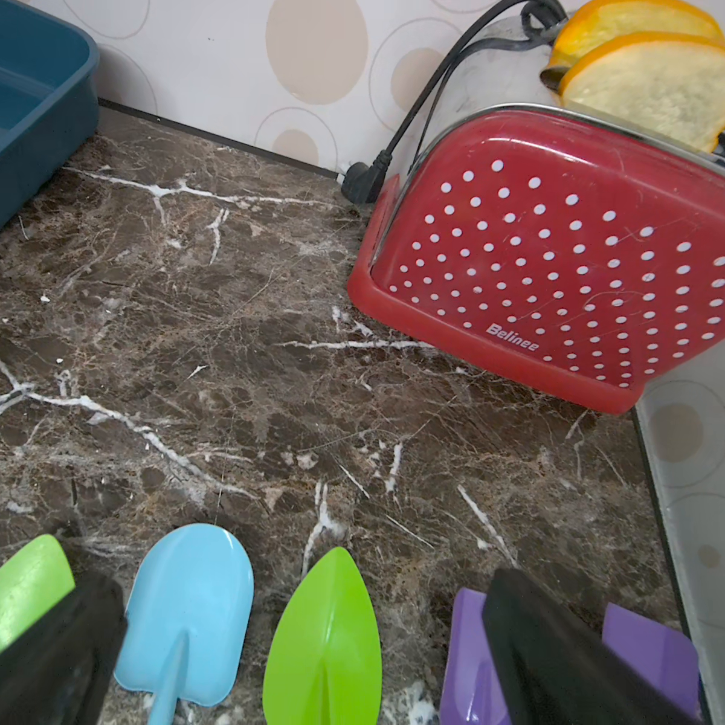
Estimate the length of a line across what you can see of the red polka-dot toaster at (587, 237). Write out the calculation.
Real size ≈ 19.5 cm
Opposite edges: (534, 387), (626, 129)
Apparent size = √((626 - 534)² + (387 - 129)²) = 274 px
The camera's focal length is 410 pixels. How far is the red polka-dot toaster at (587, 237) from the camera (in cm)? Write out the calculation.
Distance = focal length × real size / apparent size = 410 × 19.5 / 274 = 29.2 cm
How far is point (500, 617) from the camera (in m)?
0.090
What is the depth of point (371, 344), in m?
0.373
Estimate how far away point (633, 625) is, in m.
0.275
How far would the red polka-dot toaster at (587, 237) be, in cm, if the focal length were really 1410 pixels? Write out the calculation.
Distance = focal length × real size / apparent size = 1410 × 19.5 / 274 = 100.3 cm
